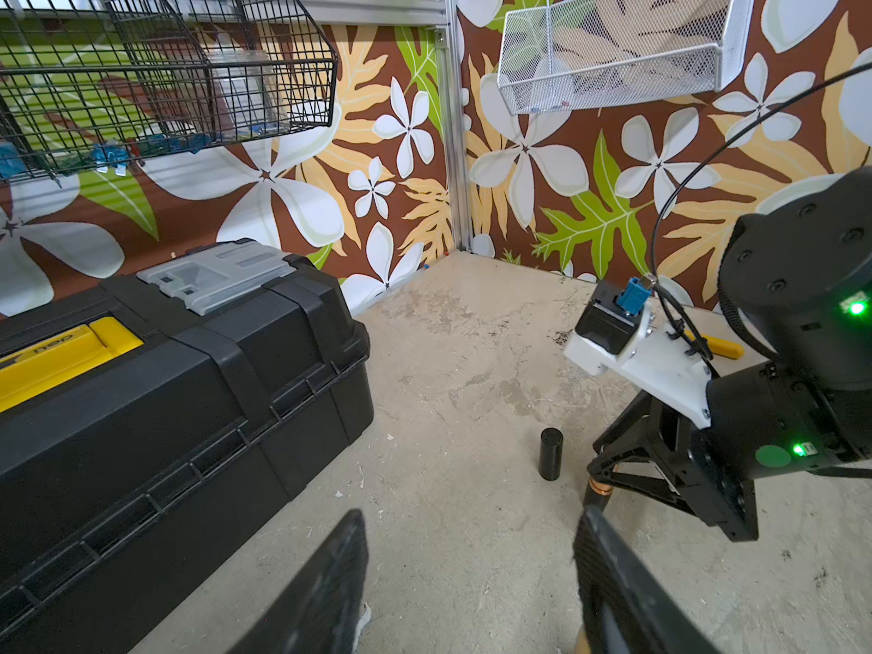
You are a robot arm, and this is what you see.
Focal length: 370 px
The along-axis distance from the fingertips to the toolbox seen at column 154, row 368 works out to 13.4 centimeters.
The horizontal offset in the image from the tool tip to the toolbox seen at column 154, row 368 is 20.5 centimeters to the left.
